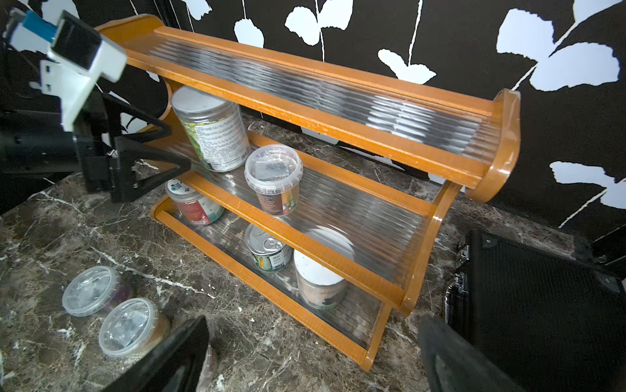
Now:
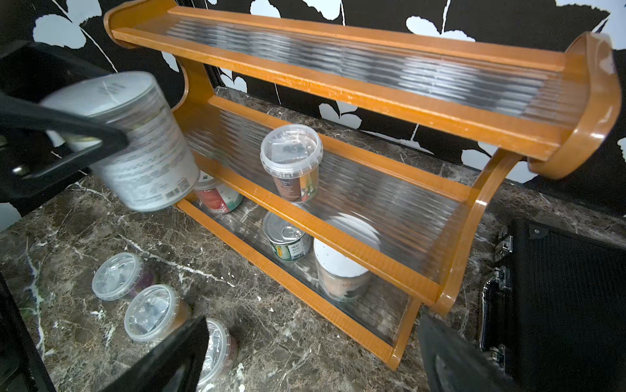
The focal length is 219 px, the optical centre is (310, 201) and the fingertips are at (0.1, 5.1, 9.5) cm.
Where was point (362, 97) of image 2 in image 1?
[335, 130]
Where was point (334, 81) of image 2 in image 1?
[312, 114]
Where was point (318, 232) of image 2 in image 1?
[298, 244]
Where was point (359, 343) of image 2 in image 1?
[336, 348]
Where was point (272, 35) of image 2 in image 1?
[256, 64]
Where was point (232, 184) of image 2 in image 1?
[216, 197]
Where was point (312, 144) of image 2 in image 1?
[293, 163]
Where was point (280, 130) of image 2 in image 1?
[263, 149]
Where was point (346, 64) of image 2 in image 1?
[323, 97]
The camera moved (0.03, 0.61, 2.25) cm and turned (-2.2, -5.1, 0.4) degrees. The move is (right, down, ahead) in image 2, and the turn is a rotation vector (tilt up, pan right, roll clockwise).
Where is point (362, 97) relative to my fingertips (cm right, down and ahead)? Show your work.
Same point in image 1: (335, 130)
Lens distortion: small
Without the rotation = (335, 130) rotated by (2.2, 5.1, -0.4) degrees = (355, 119)
Parallax in y = 119 − 97 = 22 px
Pixels from centre = 119 − 201 = -82 px
Depth = (focal length × move down − pixels from centre × move ahead) ÷ parallax = (219 × 0.61 − (-82) × 2.25) ÷ 22 = (133.59 − (-184.5)) ÷ 22 = 318.09 ÷ 22 = 14.5 cm
Right of the camera ≈ 3.5 cm
Down from the camera ≈ -6.4 cm
Offset = (right, down, depth) − fingertips = (3.5, -6.4, 14.5) − (0.1, 5.1, 9.5) = (3.4, -11.5, 5.0) cm
Between the fingers? no
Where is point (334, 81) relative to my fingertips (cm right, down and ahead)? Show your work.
Same point in image 1: (312, 114)
Lens distortion: small
Without the rotation = (312, 114) rotated by (2.2, 5.1, -0.4) degrees = (331, 104)
Parallax in y = 104 − 81 = 23 px
Pixels from centre = 104 − 201 = -97 px
Depth = (focal length × move down − pixels from centre × move ahead) ÷ parallax = (219 × 0.61 − (-97) × 2.25) ÷ 23 = (133.59 − (-218.25)) ÷ 23 = 351.84 ÷ 23 = 15.3 cm
Right of the camera ≈ 1.7 cm
Down from the camera ≈ -7.8 cm
Offset = (right, down, depth) − fingertips = (1.7, -7.8, 15.3) − (0.1, 5.1, 9.5) = (1.6, -12.9, 5.8) cm
Between the fingers? no
